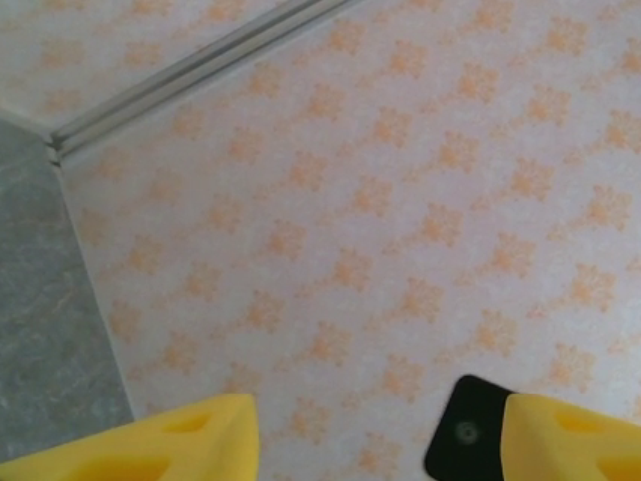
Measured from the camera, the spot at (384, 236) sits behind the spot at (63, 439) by 0.14 metres.
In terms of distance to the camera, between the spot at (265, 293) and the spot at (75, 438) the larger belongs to the spot at (265, 293).
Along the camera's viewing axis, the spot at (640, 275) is 0.64 metres out.
